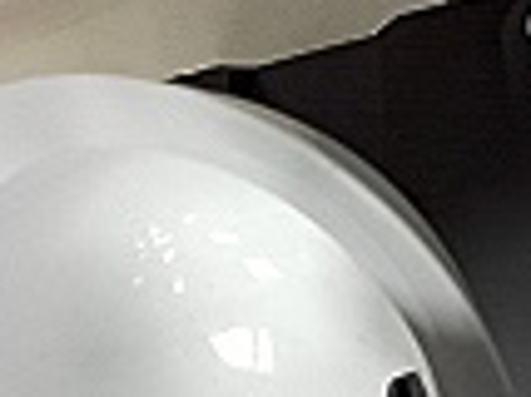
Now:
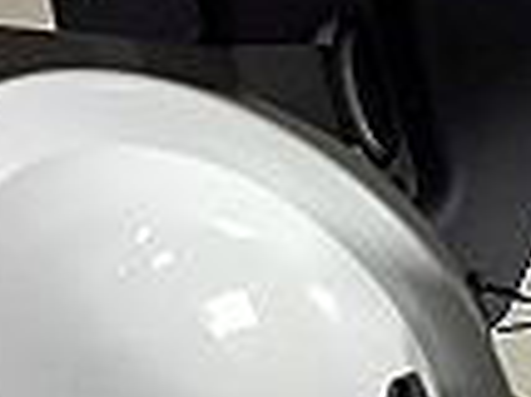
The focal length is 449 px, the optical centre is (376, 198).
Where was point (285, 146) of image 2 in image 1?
moved
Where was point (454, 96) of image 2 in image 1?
hidden
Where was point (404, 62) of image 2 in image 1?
hidden
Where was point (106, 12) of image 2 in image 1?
hidden
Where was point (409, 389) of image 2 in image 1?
on the gripper
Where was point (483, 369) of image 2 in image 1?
on the gripper
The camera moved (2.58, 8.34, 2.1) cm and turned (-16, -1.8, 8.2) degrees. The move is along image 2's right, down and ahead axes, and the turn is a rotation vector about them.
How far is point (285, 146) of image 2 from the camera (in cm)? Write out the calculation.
Same point in image 1: it moved, so can't triangulate
Estimated depth ≈ 11.2 cm
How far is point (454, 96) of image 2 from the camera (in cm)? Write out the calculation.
Same point in image 1: hidden, so can't triangulate
Estimated depth ≈ 36.5 cm
